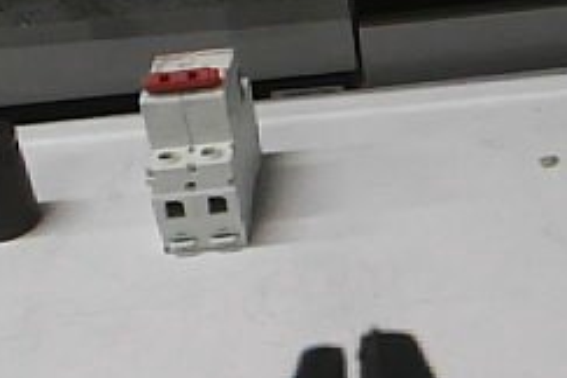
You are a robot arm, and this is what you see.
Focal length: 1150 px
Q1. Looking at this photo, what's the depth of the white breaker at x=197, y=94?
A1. 0.461 m

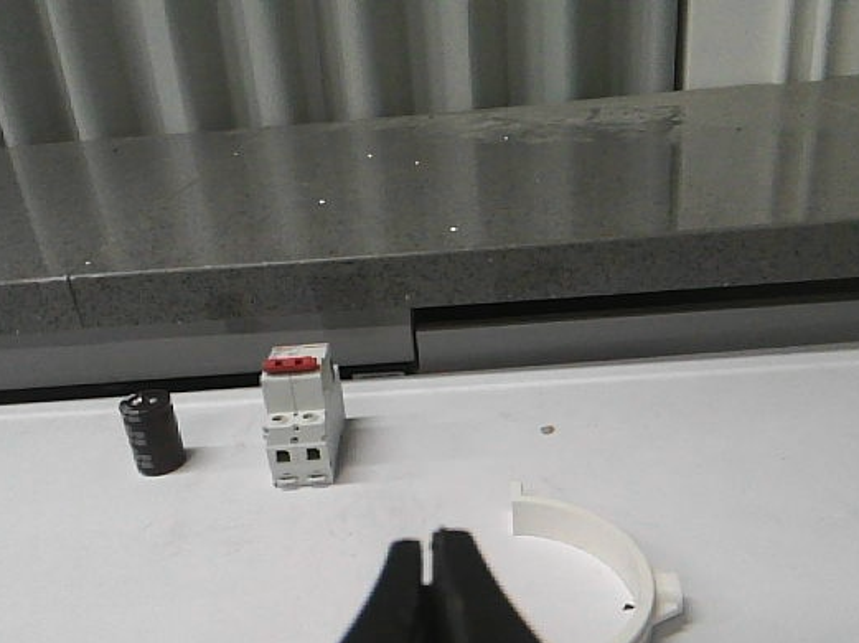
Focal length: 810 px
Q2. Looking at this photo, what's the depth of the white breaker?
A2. 0.463 m

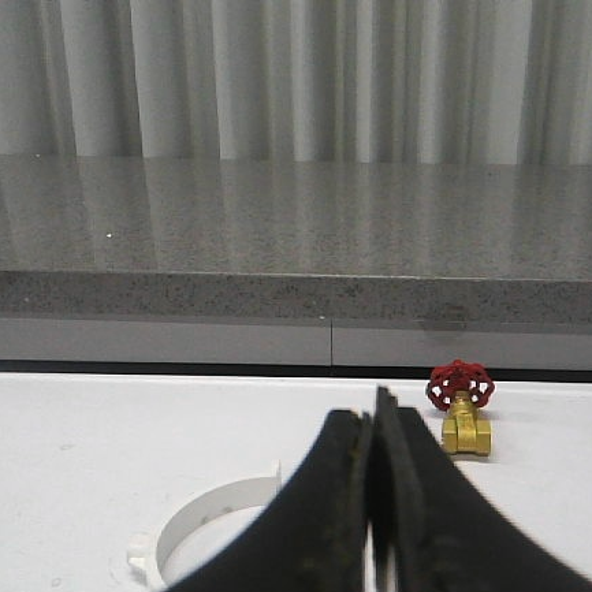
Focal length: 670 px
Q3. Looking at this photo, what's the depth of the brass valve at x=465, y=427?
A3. 0.477 m

